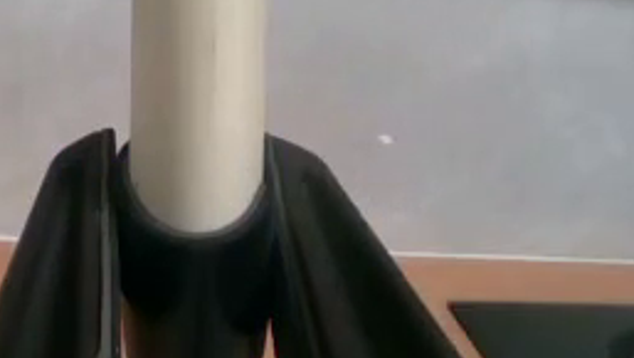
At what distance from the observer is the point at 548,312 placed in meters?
0.867

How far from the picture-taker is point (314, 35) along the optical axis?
0.711 metres

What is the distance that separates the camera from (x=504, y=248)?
38.12 inches

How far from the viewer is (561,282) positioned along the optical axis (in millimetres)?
954

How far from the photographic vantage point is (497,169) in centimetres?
88.8

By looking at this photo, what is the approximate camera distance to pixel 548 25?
0.799 meters

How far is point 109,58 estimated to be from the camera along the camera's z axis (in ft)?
2.122

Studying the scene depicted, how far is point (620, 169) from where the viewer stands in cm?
95.2

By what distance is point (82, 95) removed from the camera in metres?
0.662
